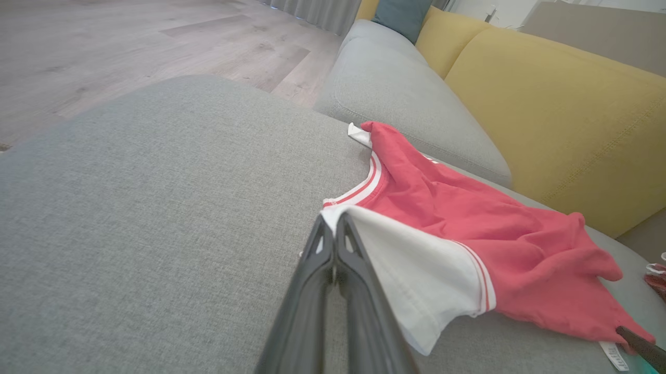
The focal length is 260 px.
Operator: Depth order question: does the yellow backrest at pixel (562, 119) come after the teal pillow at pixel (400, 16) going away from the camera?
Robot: nope
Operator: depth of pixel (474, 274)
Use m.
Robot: ~0.146 m
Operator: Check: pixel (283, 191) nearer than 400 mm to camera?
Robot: yep
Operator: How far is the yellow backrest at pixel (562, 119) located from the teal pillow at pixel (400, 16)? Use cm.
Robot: ~216.5 cm
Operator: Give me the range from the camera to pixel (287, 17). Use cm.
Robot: ~295.0 cm
